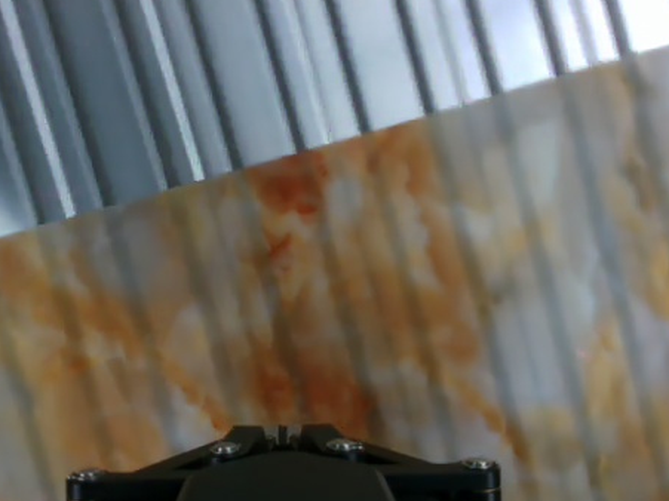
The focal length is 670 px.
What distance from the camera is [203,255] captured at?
15.37 inches

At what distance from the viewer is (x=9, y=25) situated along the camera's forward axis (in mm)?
382

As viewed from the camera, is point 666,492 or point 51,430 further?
point 666,492

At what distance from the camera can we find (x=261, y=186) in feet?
1.287

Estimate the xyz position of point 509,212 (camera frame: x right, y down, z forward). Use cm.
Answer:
(10.2, -2.2, 40.3)

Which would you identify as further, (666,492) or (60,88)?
(666,492)

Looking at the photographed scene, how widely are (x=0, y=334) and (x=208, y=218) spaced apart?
0.460ft

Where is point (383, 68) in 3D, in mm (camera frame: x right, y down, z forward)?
(28, -106, 398)

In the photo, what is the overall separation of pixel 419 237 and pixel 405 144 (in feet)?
0.181

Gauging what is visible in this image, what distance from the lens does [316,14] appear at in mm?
394

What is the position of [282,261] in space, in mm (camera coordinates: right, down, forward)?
(-31, 7, 394)

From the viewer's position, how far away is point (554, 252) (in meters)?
0.405

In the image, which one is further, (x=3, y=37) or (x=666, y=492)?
(x=666, y=492)

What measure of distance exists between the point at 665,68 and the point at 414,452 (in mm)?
269

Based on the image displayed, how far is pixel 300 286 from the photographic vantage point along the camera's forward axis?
0.395 m

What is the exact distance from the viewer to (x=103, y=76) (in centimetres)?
38.6

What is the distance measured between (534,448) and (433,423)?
2.43 inches

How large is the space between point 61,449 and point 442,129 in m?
0.294

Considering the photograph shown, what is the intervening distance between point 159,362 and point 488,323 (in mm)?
196

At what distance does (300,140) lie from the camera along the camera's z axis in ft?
1.294

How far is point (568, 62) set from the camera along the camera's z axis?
405mm
